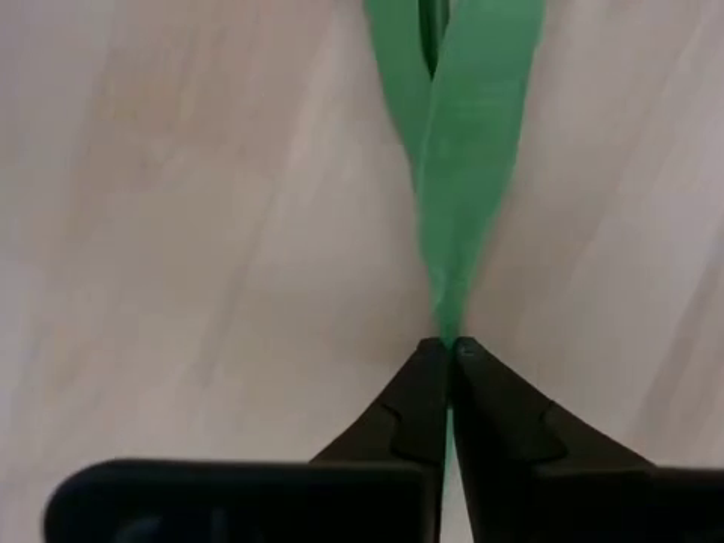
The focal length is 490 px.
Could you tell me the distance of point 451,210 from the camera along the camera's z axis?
0.316ft

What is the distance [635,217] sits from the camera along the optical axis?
93 mm

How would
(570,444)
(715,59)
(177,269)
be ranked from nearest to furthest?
(570,444) → (715,59) → (177,269)

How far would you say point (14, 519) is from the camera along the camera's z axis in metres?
0.124

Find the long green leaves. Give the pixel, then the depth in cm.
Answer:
(463,136), 9.4 cm

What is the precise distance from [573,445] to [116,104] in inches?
4.26

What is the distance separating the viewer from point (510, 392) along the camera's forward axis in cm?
7.5

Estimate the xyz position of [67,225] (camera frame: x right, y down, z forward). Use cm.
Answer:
(-6.6, -1.0, 11.2)

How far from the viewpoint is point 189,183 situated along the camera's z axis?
0.348 ft

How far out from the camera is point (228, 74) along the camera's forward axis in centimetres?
10.2

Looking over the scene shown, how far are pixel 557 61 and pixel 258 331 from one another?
0.268 feet

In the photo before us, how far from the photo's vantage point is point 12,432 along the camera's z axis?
12.0cm

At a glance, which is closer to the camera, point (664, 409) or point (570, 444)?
point (570, 444)

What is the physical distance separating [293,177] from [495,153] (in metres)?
0.041

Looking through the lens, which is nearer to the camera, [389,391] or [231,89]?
[389,391]

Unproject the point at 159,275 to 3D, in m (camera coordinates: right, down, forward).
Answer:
(-0.045, 0.001, 0.110)

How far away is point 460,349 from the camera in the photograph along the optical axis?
0.312 feet

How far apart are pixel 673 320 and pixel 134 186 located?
11.6 cm
